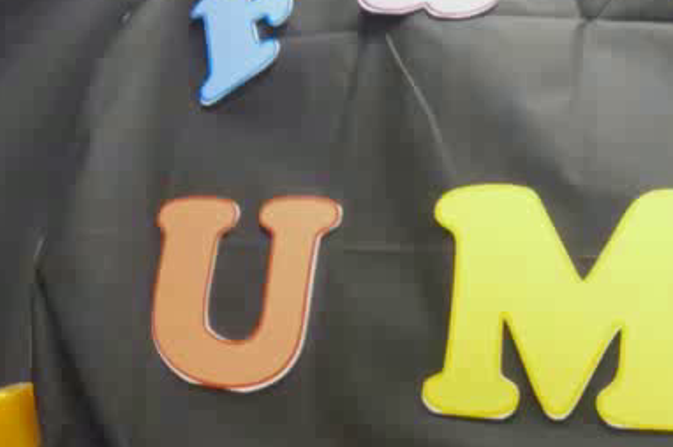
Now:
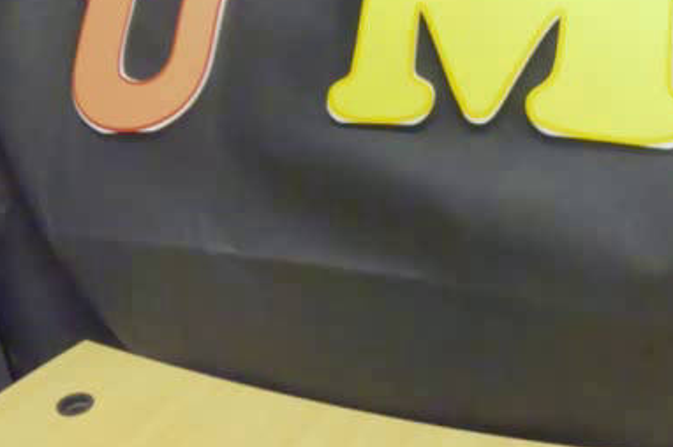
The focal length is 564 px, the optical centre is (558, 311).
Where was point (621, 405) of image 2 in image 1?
out of view
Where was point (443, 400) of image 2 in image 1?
out of view
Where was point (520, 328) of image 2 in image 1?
out of view
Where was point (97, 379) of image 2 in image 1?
out of view
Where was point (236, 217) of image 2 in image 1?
out of view
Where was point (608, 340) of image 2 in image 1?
out of view
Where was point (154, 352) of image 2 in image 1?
out of view
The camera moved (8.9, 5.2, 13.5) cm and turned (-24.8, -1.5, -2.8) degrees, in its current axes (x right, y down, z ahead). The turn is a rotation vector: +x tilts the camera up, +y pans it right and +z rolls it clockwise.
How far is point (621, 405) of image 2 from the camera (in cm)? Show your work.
Match in image 1: out of view, so can't triangulate
Depth ~ 59.1 cm
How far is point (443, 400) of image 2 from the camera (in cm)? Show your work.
Match in image 1: out of view, so can't triangulate
Depth ~ 61.4 cm
